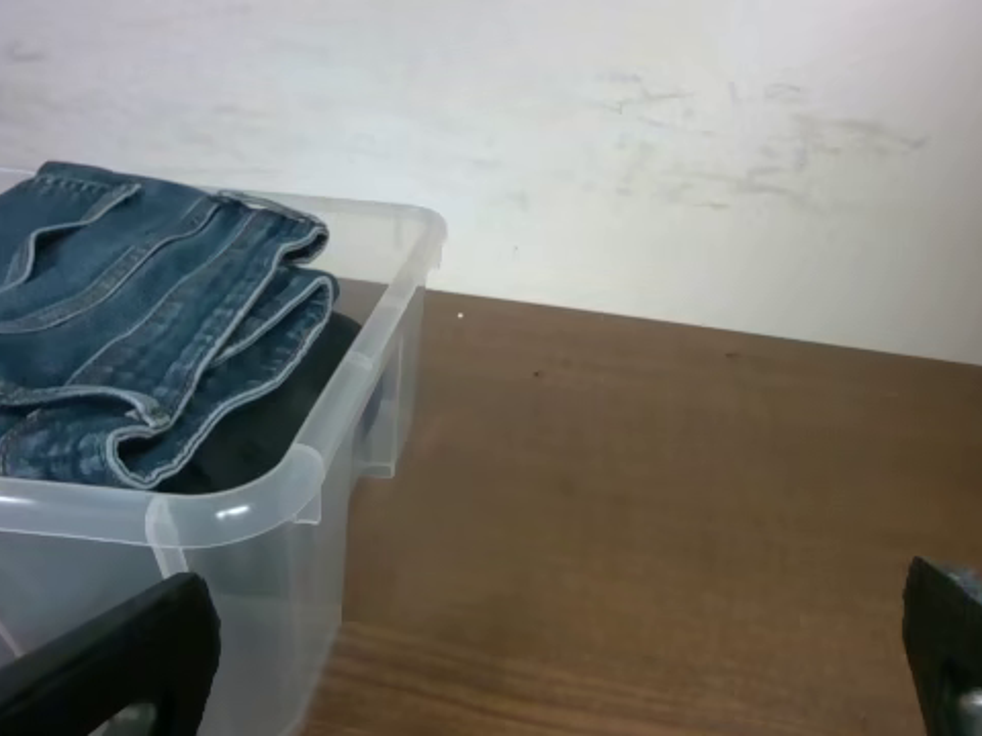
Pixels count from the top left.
the blue garment near (x=72, y=360) lateral side vs the fingertips	left
the black garment near (x=244, y=446) lateral side vs the fingertips	left
the container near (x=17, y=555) lateral side vs the fingertips	left
